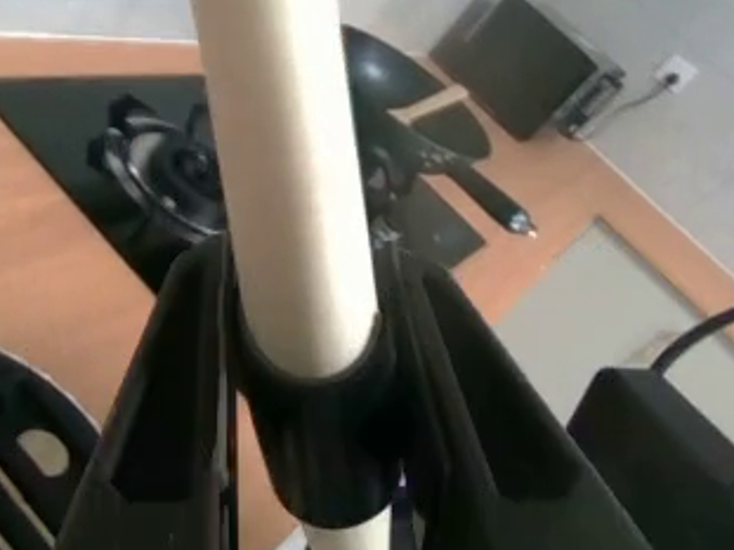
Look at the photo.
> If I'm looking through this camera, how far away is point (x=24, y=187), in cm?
About 65.1 centimetres.
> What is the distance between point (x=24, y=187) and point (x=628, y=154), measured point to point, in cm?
About 140.4 centimetres.
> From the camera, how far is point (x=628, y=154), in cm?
About 174.5 centimetres.
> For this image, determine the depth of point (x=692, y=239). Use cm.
About 172.6 centimetres.
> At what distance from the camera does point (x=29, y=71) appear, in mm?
About 785 millimetres.
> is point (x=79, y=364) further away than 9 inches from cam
Yep.
